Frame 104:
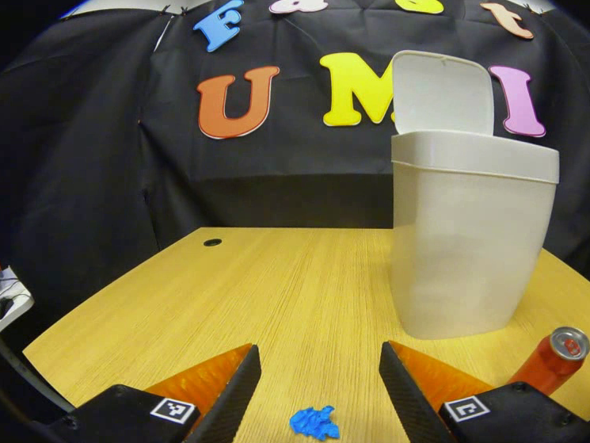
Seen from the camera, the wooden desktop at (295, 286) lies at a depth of 420 mm.
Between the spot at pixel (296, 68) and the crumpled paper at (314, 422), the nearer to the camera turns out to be the crumpled paper at (314, 422).
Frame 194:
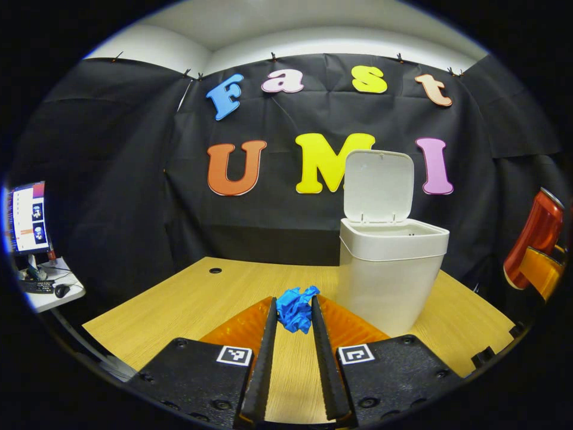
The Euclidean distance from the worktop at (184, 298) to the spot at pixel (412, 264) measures 575 mm.
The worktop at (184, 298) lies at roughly 453 mm from the camera.
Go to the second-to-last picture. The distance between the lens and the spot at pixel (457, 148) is 181 mm.
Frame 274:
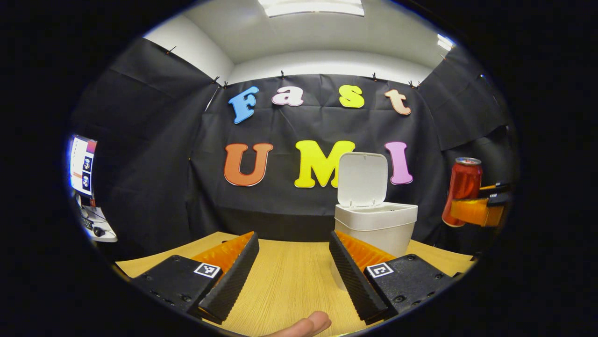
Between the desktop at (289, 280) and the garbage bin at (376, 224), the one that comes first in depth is the garbage bin.
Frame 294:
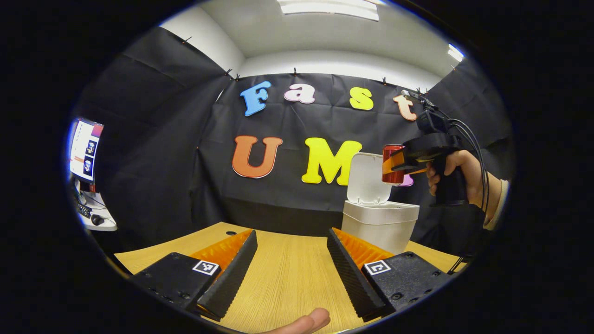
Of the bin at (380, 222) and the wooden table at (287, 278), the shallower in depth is the bin.
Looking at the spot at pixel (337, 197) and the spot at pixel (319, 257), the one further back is the spot at pixel (337, 197).
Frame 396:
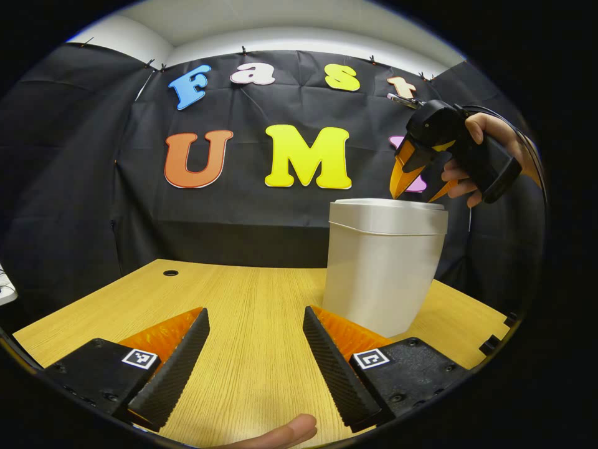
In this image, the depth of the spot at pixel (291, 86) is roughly 717 mm.
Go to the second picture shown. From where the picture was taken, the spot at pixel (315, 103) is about 732 mm away.
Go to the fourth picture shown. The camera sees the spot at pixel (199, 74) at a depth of 661 mm.
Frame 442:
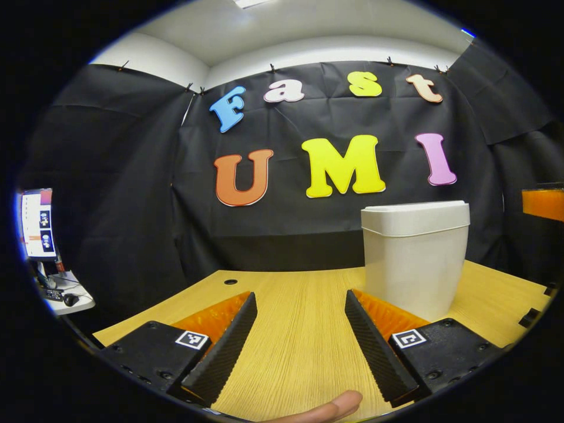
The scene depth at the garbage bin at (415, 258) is 222 mm.
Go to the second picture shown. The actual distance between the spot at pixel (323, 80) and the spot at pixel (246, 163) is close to 632 mm.
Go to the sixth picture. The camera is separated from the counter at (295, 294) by 505 mm.
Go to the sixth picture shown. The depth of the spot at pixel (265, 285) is 588 mm.
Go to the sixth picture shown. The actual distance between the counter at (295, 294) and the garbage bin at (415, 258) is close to 382 mm.
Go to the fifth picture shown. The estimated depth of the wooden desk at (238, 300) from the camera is 430 mm.
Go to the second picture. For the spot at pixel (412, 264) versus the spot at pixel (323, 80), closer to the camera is the spot at pixel (412, 264).
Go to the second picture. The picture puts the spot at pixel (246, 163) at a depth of 788 mm.
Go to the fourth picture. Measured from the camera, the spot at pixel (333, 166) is 794 mm away.
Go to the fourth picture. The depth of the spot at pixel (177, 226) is 591 mm.
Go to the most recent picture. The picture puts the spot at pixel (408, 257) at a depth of 226 mm.
